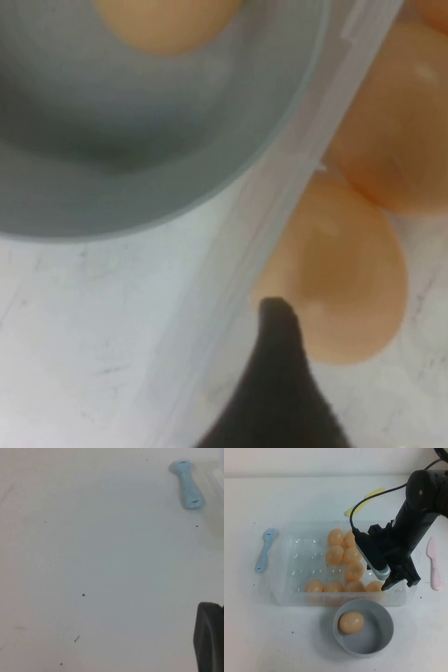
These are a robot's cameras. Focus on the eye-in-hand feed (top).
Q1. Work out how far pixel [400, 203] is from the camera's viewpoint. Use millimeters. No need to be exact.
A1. 166

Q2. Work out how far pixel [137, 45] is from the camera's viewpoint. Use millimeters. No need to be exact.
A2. 160

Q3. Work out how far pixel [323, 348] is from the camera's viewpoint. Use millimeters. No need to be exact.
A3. 158

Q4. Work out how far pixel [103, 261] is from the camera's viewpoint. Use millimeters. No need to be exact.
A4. 182

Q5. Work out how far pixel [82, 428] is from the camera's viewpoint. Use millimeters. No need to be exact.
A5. 186

